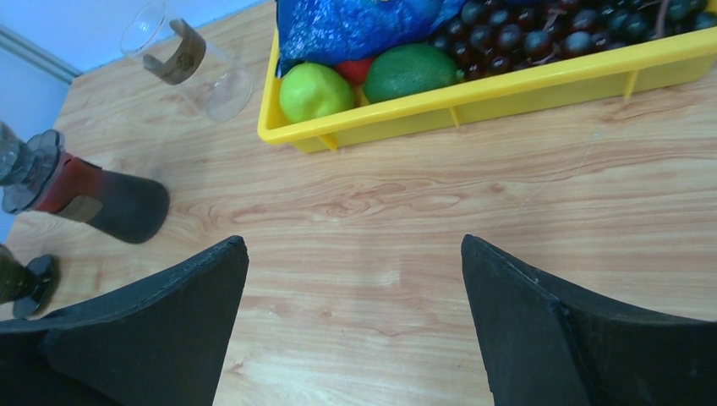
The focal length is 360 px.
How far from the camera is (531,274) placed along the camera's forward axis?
0.325 feet

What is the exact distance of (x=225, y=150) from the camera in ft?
1.535

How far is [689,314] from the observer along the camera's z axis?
0.220 metres

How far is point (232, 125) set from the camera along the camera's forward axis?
0.480 meters

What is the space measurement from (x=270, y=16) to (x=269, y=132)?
27.3 cm

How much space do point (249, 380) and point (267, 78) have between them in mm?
300

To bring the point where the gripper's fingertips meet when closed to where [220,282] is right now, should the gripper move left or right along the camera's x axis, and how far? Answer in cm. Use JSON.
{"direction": "left", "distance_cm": 3.9}

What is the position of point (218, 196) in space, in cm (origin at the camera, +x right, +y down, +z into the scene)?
(-16.7, -0.5, 44.3)

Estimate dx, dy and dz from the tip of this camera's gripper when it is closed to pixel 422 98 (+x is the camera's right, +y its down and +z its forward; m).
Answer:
(0.059, -0.098, 0.136)

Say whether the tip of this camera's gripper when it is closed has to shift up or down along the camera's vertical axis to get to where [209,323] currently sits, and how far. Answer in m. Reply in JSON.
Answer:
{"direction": "down", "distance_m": 0.020}

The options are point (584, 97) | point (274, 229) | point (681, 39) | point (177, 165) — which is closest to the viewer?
point (681, 39)

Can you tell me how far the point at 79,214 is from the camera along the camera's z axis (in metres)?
0.403

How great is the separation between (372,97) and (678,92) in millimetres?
232

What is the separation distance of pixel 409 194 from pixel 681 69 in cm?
21.1

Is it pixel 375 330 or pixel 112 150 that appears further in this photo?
pixel 112 150

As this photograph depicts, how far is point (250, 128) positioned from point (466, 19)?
283 millimetres

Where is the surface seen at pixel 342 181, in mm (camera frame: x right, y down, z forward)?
(-13, -20, 369)

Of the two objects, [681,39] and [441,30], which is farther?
[441,30]

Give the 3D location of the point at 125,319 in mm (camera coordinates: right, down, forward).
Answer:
(-46, 24, 72)

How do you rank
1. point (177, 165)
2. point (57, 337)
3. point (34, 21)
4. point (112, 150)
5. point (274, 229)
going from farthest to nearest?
point (34, 21)
point (112, 150)
point (177, 165)
point (274, 229)
point (57, 337)

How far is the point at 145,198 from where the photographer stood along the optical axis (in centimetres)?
45.7

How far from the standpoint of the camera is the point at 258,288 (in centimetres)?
37.0

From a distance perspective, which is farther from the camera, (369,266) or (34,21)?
(34,21)

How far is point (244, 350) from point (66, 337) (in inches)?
12.77

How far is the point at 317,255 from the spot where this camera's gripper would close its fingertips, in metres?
0.208

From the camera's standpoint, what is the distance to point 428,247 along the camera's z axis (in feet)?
1.006

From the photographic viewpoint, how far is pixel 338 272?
0.335m
